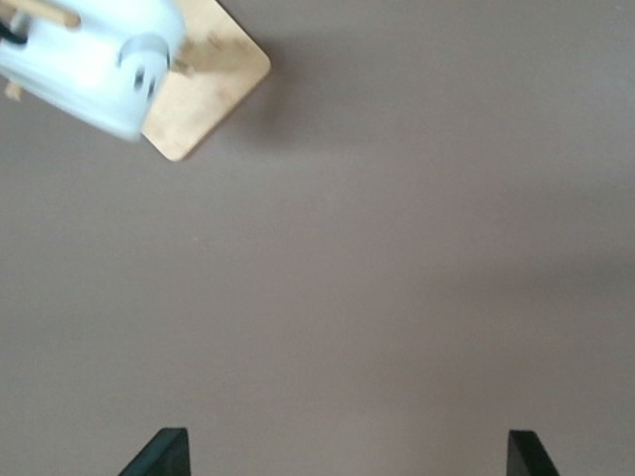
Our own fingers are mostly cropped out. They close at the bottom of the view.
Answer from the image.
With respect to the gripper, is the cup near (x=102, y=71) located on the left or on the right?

Left!

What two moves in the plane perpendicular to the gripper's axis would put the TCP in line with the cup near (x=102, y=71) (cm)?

16.1 cm left / 15.9 cm up.

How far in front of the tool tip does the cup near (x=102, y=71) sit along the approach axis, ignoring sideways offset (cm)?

Approximately 17.6 cm.

